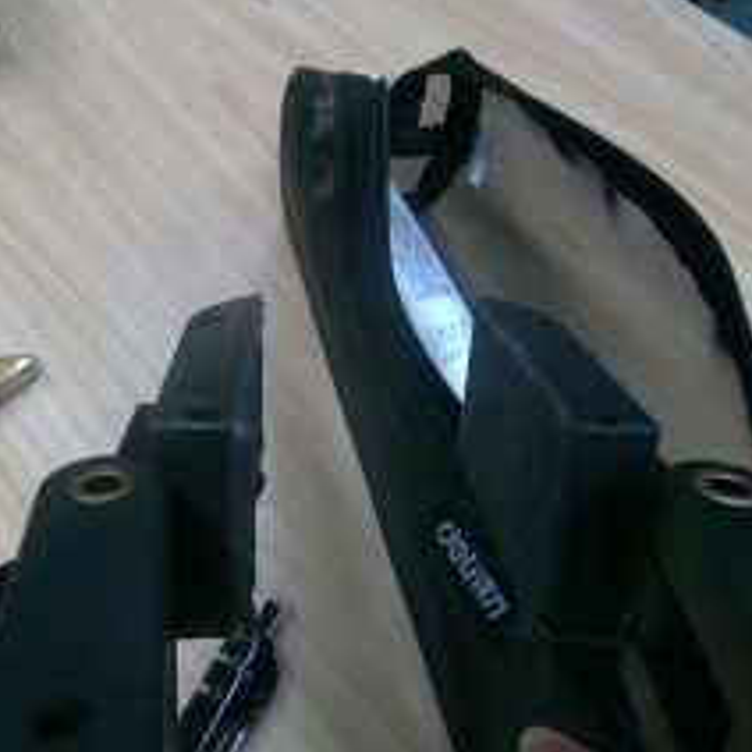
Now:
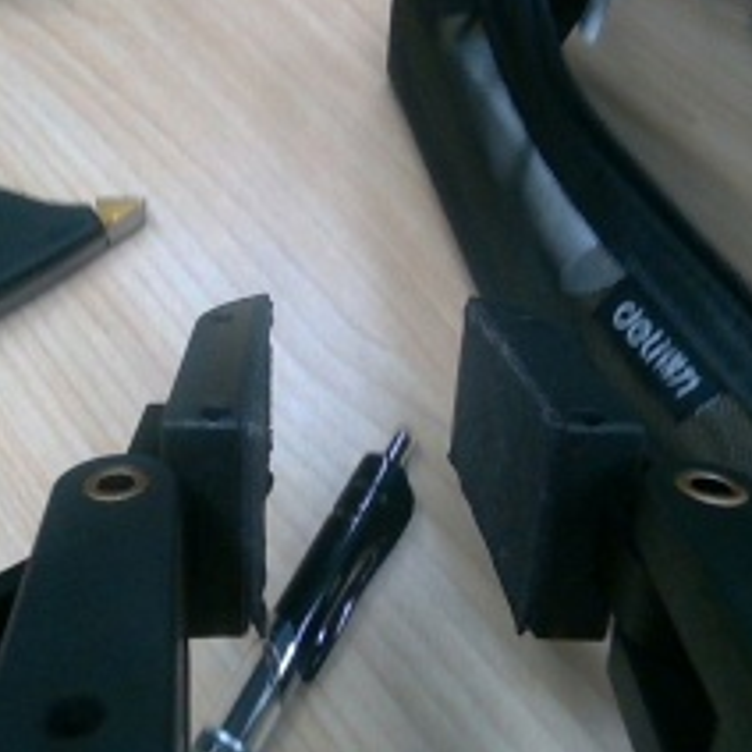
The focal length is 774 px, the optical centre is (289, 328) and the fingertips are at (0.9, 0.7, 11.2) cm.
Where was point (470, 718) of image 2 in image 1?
out of view
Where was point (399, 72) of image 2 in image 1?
[289, 220]
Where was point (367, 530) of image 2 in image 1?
[233, 709]
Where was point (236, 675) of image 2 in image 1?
out of view
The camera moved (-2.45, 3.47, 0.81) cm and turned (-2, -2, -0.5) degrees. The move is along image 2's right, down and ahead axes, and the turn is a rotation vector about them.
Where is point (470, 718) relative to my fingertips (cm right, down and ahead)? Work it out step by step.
Match in image 1: out of view, so can't triangulate
Depth ≈ 15.5 cm
Right of the camera = (x - centre x) · depth / focal length = (470 - 289) · 15.5 / 774 = 3.6 cm
Down from the camera = (y - centre y) · depth / focal length = (718 - 328) · 15.5 / 774 = 7.8 cm
Offset = (right, down, depth) - fingertips = (3.6, 7.8, 15.5) - (0.9, 0.7, 11.2) = (2.7, 7.1, 4.3) cm
Would closing now pinch that exact spot? no
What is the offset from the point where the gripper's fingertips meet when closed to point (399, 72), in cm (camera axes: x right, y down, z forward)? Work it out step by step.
Match in image 1: (289, 220)
Lens distortion: small
With the camera's turn undone = (289, 220) rotated by (2, 2, 0.5) degrees = (317, 192)
Disparity in y = 192 - 72 = 120 px
Pixels from centre = 192 - 328 = -136 px
Depth = (focal length · move down - pixels from centre · move ahead) / disparity = (774 · 3.47 - (-136) · 0.81) / 120 = (2685.78 - (-110.16)) / 120 = 2795.94 / 120 = 23.3 cm
Right of the camera = (x - centre x) · depth / focal length = (399 - 289) · 23.3 / 774 = 3.3 cm
Down from the camera = (y - centre y) · depth / focal length = (72 - 328) · 23.3 / 774 = -7.7 cm
Offset = (right, down, depth) - fingertips = (3.3, -7.7, 23.3) - (0.9, 0.7, 11.2) = (2.4, -8.4, 12.1) cm
Would closing now pinch that exact spot? no
